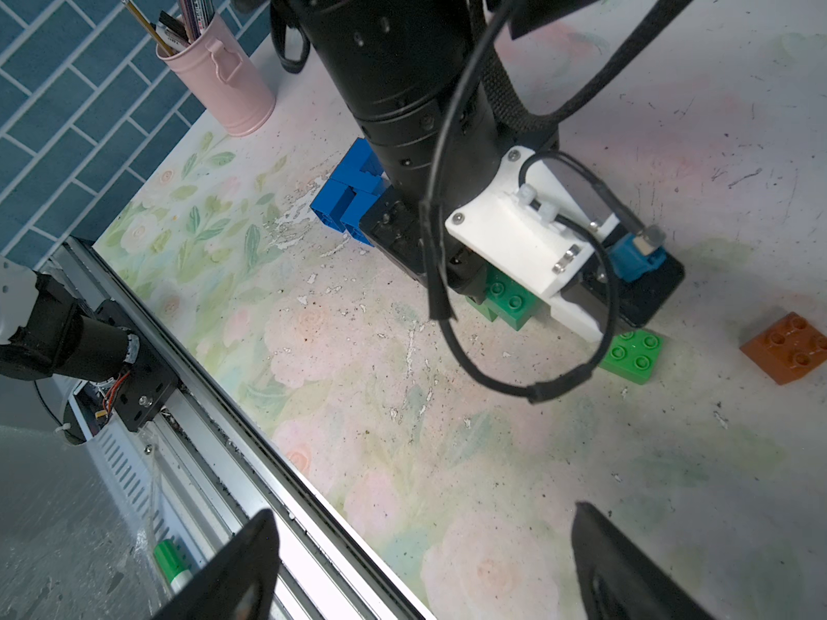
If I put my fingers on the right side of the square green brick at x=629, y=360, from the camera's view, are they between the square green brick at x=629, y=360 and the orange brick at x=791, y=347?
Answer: yes
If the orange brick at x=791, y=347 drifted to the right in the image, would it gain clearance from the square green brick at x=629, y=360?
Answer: yes
